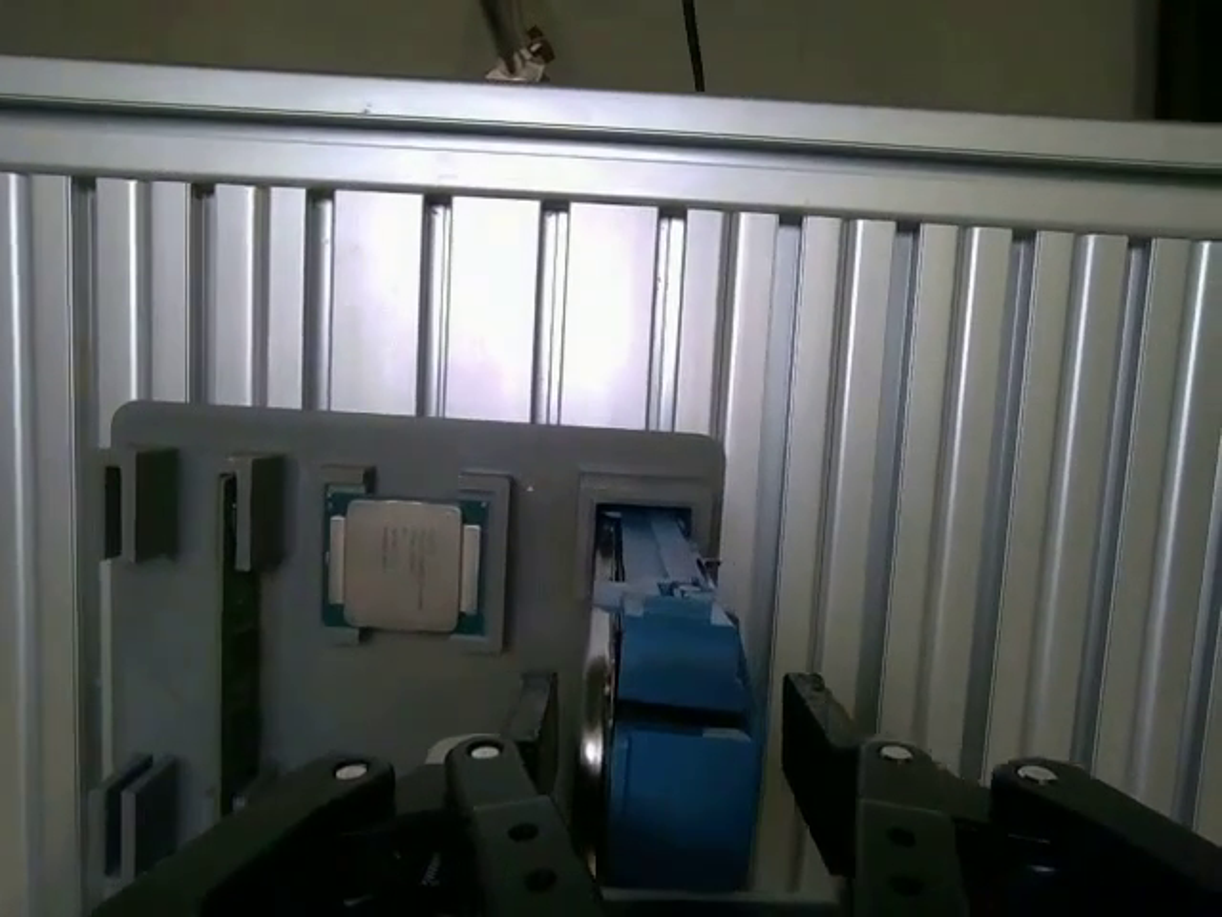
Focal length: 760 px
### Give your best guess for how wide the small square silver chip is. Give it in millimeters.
37

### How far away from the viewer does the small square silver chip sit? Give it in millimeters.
236

